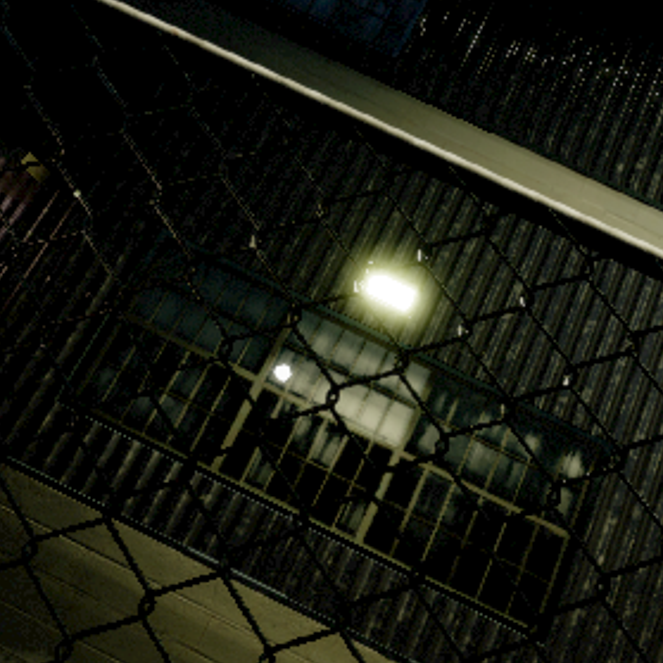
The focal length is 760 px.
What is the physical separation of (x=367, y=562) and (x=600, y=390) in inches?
86.0

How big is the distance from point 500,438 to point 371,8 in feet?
13.1

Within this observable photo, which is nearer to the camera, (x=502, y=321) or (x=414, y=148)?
(x=414, y=148)

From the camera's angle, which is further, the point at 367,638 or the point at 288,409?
the point at 288,409

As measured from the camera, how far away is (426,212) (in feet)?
20.6

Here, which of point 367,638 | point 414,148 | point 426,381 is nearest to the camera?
point 414,148

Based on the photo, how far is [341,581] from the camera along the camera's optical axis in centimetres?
594

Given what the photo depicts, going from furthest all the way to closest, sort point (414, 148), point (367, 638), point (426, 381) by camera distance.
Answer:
point (426, 381), point (367, 638), point (414, 148)

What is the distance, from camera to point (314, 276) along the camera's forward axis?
20.5 ft

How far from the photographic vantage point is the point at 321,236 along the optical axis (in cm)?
628

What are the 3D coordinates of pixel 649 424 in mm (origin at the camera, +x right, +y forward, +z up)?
(2534, 6009, -717)

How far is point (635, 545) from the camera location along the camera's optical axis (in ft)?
19.4

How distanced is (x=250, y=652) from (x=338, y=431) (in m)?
1.56

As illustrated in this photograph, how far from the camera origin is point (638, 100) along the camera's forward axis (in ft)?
20.9

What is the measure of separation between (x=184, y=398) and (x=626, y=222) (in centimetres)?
389

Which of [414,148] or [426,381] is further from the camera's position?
[426,381]

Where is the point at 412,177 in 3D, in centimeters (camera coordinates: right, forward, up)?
(69, 633, 132)

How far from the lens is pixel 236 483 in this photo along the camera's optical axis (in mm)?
6193

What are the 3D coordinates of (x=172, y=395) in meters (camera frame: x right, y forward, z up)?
(-1.19, 6.29, -0.44)

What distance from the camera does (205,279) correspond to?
6406 mm

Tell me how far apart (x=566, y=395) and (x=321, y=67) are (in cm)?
347

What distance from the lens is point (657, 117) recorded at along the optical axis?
636 centimetres

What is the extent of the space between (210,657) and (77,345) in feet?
7.87
